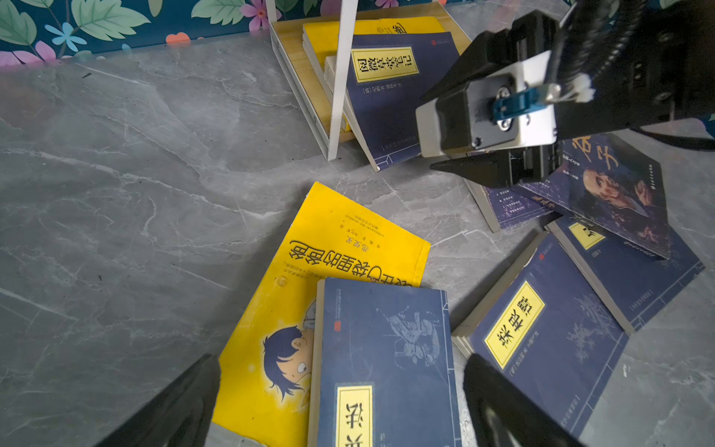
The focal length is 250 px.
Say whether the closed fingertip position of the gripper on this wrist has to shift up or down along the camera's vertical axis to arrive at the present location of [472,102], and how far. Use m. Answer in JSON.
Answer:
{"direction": "up", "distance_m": 0.113}

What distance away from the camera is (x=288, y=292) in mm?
227

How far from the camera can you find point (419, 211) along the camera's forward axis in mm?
305

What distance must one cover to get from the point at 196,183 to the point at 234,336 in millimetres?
166

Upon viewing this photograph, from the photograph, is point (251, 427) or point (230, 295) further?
point (230, 295)

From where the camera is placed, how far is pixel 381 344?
21.2 cm

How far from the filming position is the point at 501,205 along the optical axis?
307 mm

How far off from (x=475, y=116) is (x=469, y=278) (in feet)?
0.65

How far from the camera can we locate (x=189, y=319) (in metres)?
0.23

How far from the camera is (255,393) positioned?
0.20 meters

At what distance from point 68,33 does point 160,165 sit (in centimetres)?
22.6

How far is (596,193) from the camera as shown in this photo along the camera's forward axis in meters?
0.32

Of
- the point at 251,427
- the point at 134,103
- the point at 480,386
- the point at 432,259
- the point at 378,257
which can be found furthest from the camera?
the point at 134,103

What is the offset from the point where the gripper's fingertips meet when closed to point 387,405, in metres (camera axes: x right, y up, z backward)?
(0.036, -0.083, -0.105)

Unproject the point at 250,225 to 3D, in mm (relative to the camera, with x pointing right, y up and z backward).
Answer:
(-99, 0, -268)

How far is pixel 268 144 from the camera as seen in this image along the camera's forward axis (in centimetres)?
31.0

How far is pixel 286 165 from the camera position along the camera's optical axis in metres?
0.30

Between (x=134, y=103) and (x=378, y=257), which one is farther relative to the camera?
(x=134, y=103)

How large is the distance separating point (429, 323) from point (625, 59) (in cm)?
21.2

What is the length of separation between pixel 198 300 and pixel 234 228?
0.239 feet

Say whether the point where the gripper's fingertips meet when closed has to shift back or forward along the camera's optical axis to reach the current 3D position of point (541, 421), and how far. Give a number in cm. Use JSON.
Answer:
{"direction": "back", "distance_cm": 3.2}

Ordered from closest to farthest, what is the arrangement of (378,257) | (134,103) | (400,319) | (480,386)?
1. (480,386)
2. (400,319)
3. (378,257)
4. (134,103)

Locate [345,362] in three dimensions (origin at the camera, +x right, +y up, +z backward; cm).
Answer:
(0.1, -10.0, -19.7)

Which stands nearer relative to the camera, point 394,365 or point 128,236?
point 394,365

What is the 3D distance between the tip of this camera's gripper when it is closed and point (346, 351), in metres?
0.11

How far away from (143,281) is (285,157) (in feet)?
0.61

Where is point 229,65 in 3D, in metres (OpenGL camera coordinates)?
(-0.159, 0.212, -0.351)
